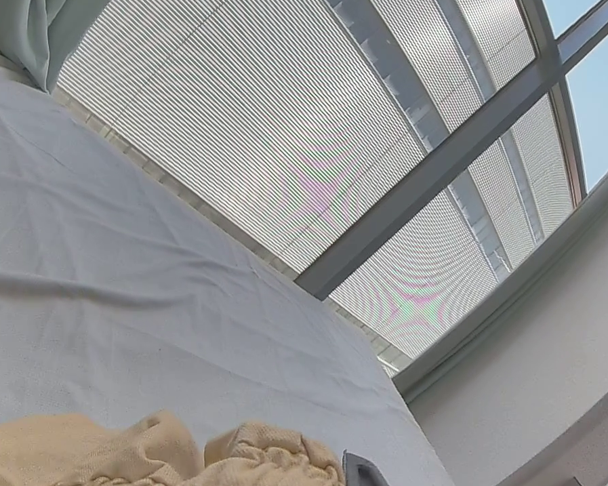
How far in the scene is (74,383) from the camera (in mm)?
346

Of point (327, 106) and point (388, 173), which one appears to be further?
point (388, 173)

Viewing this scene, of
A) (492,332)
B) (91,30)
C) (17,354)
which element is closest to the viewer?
(17,354)

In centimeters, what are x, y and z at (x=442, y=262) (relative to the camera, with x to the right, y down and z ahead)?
(72.5, 9.6, 175.9)

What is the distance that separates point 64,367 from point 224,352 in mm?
331

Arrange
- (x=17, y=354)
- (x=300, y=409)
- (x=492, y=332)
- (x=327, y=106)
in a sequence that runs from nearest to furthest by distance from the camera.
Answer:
1. (x=17, y=354)
2. (x=300, y=409)
3. (x=327, y=106)
4. (x=492, y=332)

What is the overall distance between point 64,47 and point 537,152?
2.10m

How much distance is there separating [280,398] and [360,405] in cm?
39.5

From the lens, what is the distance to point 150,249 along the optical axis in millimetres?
717

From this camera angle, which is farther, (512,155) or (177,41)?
(512,155)

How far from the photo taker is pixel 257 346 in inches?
30.53

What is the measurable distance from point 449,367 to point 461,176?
1169 millimetres

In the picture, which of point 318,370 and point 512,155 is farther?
point 512,155

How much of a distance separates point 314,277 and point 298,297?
29.0 cm

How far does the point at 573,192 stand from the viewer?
1936 mm

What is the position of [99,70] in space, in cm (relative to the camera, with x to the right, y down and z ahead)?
(-61.0, -52.1, 92.1)

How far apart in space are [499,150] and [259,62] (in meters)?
1.20

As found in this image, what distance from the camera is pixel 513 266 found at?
1.97m

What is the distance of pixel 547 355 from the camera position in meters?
1.69

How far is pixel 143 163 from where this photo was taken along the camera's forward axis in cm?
112.1

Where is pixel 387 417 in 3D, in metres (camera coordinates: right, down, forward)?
(0.272, 0.575, 1.049)

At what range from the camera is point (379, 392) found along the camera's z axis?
1185 millimetres

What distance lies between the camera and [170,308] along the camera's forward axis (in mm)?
620
